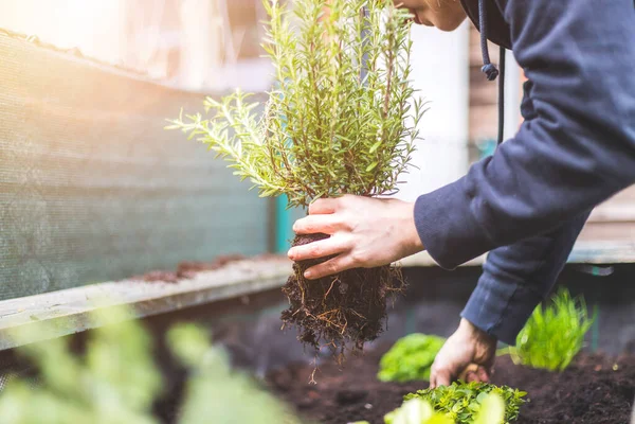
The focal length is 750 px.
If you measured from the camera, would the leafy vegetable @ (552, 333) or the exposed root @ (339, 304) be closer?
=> I'd say the exposed root.
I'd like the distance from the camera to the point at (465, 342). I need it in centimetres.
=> It's about 98.4 centimetres away.
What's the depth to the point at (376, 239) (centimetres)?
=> The depth is 76.0 centimetres.
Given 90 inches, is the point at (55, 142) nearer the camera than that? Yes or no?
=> Yes.
